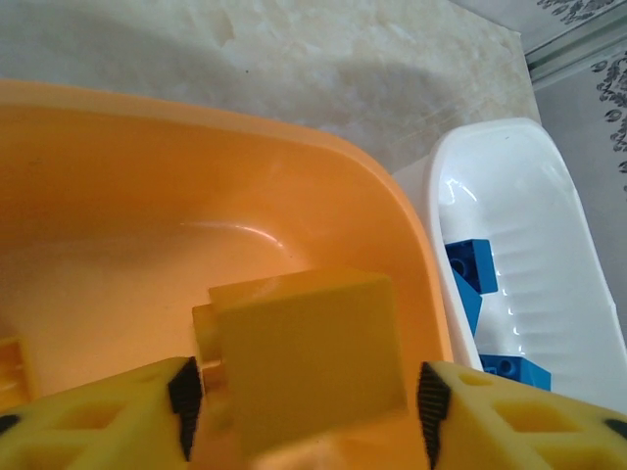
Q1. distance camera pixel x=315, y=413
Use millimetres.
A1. 80 millimetres

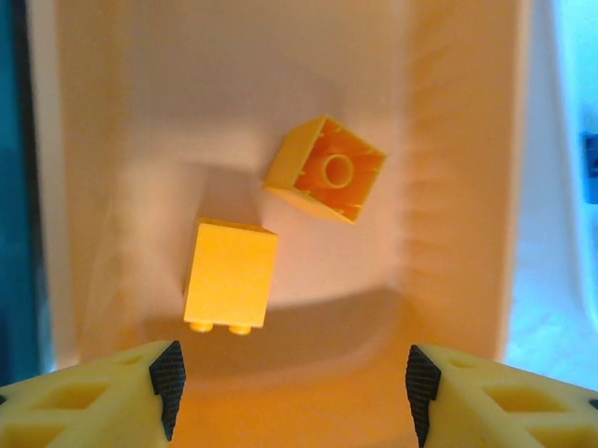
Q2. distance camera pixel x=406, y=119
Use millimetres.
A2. 194 millimetres

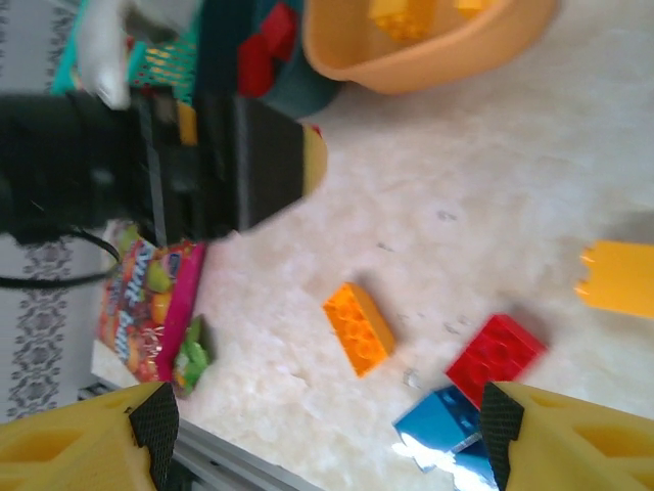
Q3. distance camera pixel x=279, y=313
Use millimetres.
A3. 380 millimetres

